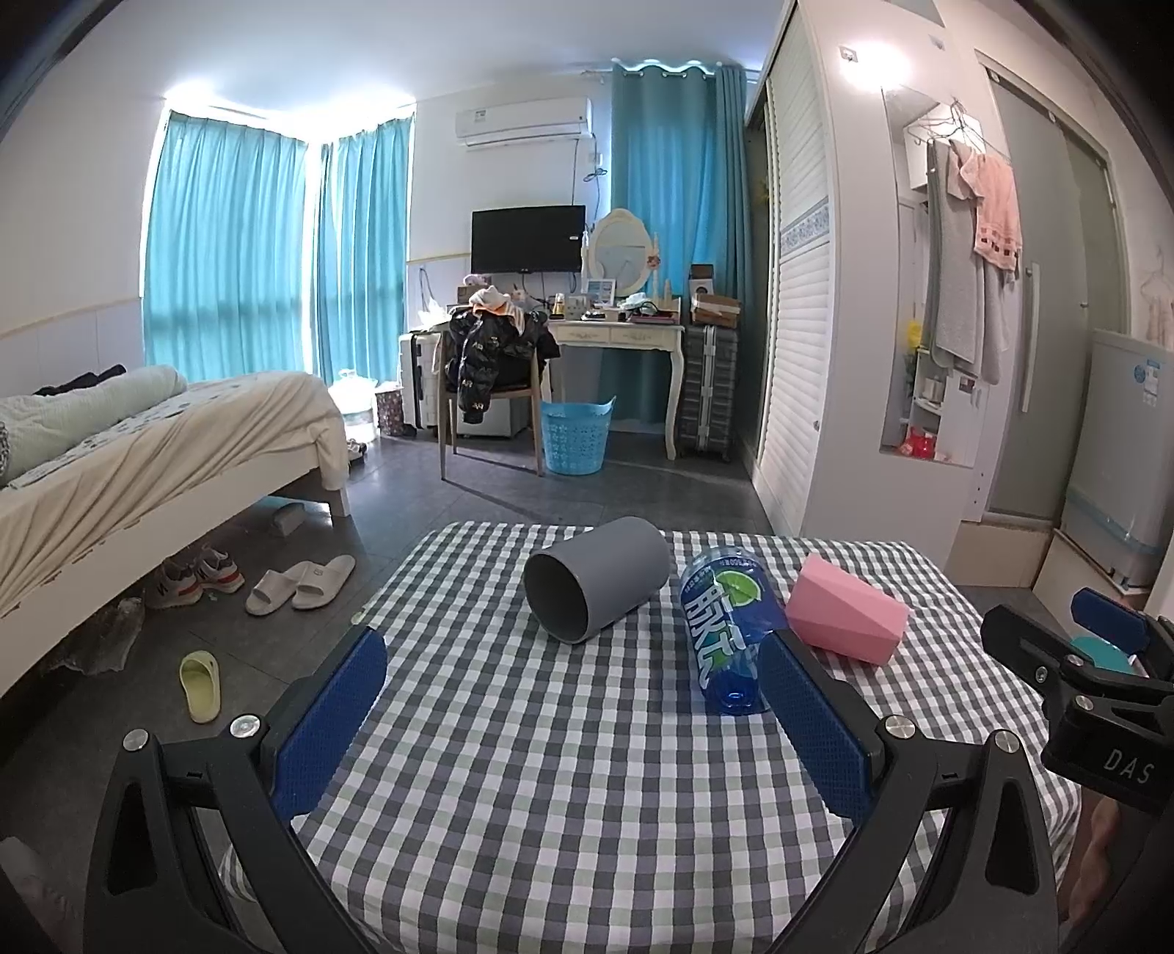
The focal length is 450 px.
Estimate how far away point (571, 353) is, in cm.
263.0
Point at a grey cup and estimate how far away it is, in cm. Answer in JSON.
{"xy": [593, 577], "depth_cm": 29.9}
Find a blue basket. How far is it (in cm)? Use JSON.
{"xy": [572, 428], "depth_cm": 203.8}
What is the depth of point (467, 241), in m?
2.58
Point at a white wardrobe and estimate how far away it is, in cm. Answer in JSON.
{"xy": [789, 207], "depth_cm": 135.1}
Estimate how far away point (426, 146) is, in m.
2.36
